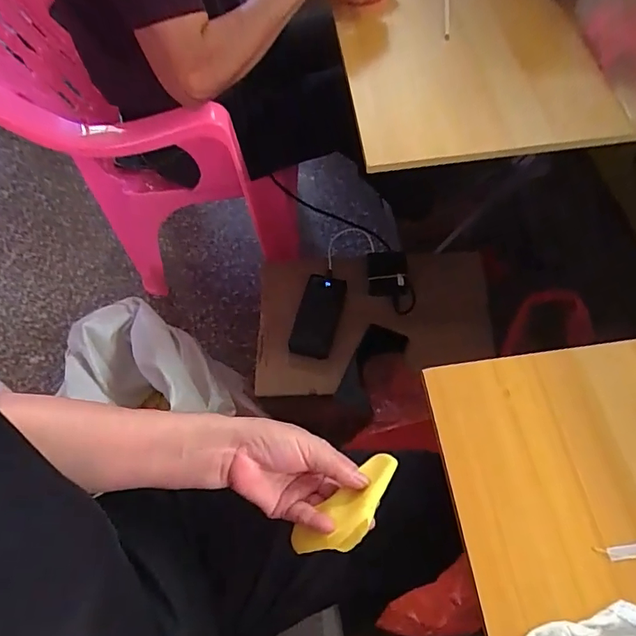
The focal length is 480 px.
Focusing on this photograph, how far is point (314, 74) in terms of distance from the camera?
774 millimetres

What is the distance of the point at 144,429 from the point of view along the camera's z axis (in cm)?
40.1

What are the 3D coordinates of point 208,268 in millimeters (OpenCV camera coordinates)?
(-274, -124, 1195)

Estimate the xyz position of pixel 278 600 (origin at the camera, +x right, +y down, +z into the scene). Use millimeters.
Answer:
(-39, 283, 479)

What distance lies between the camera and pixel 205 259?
3.989ft

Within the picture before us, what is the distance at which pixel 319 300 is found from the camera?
88.6 cm

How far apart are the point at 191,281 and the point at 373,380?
581 millimetres

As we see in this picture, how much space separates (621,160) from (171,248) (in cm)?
97.5

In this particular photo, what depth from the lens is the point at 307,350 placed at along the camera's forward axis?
2.786 feet

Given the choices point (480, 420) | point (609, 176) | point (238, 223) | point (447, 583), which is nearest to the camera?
point (480, 420)

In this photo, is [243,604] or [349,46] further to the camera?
[349,46]

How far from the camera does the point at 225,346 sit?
107.5 centimetres

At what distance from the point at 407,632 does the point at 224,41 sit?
86.6cm

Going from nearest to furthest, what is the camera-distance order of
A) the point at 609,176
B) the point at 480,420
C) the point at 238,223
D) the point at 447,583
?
1. the point at 480,420
2. the point at 447,583
3. the point at 609,176
4. the point at 238,223

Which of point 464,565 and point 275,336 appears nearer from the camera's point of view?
point 464,565

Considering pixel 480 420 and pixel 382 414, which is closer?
pixel 480 420

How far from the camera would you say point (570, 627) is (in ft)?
1.201

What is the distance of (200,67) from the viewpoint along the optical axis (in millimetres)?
612

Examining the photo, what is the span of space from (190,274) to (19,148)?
0.712m

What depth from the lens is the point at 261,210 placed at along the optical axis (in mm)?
987

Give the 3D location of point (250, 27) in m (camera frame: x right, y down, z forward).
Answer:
(-0.088, -0.380, 0.626)

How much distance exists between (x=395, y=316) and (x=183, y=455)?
1.775ft

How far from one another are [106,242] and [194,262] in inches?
10.71
